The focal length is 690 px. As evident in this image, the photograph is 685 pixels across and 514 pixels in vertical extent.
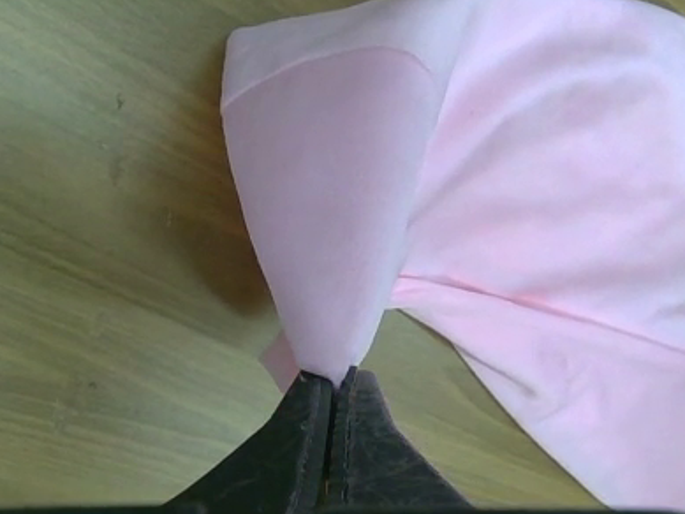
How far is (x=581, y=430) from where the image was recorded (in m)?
0.381

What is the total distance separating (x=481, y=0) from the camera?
0.958 ft

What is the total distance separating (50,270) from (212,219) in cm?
6.4

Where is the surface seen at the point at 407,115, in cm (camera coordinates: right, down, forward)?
(2.2, -4.7, 23.2)

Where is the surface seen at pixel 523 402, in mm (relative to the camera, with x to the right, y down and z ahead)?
(97, 78, 362)

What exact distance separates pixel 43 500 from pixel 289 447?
0.221 m

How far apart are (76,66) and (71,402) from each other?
0.127 metres

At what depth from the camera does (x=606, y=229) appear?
0.355 m

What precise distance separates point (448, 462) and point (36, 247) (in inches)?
8.81

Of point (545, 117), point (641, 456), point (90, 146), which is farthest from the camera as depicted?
point (641, 456)

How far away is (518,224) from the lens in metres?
0.332

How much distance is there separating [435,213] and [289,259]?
0.442ft

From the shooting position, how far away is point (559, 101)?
32.2 centimetres

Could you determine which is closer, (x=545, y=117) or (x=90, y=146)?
(x=90, y=146)

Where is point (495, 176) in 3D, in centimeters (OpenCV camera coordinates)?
(7.1, -3.7, 31.9)

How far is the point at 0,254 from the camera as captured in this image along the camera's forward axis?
0.829ft

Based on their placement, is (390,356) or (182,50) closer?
(182,50)

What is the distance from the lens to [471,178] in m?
0.314

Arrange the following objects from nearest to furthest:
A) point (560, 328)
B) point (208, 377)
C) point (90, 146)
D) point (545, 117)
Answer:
point (90, 146), point (208, 377), point (545, 117), point (560, 328)

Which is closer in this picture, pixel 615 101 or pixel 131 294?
pixel 131 294

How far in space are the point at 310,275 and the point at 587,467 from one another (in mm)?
283

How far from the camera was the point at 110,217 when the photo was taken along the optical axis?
26.6 cm

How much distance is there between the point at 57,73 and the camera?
252mm
